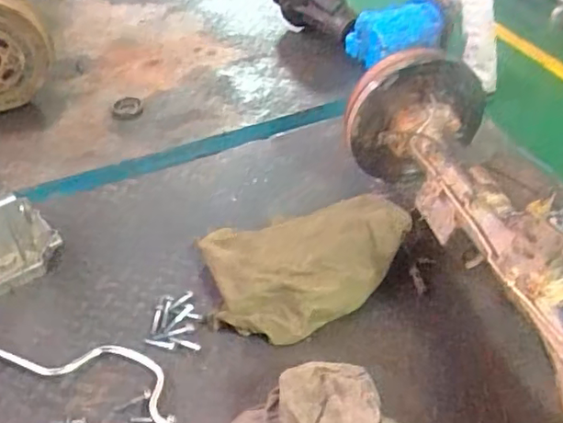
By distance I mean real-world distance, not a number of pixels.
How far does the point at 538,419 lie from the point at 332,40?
855 millimetres

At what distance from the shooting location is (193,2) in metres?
1.501

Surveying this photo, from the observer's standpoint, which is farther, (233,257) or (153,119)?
(153,119)

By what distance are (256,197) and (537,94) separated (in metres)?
1.304

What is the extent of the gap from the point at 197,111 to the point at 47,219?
348 millimetres

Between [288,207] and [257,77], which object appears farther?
[257,77]

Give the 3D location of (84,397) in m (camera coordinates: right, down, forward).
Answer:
(-0.254, 0.240, 0.774)

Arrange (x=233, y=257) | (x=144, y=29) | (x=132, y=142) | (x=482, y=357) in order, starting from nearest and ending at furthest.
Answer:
(x=482, y=357) → (x=233, y=257) → (x=132, y=142) → (x=144, y=29)

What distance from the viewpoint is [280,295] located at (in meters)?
0.813

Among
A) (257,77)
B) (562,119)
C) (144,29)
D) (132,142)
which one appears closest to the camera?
(132,142)

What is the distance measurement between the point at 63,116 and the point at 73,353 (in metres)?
0.566

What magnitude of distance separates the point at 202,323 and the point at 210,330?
16 millimetres

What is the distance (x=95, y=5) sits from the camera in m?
1.546

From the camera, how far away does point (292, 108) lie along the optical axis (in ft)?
3.856

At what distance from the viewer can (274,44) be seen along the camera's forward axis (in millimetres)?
1349

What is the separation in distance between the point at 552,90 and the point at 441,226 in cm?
133.4

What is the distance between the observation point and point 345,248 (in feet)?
2.707

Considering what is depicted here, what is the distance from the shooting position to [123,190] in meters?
1.053

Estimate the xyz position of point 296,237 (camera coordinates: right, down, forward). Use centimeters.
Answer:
(2.1, 3.8, 86.5)

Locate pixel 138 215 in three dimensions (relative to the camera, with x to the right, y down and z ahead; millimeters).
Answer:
(-247, 7, 1034)

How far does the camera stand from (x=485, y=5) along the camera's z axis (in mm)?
1833

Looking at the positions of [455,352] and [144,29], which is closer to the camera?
[455,352]

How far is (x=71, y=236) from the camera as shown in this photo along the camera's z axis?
1021 mm
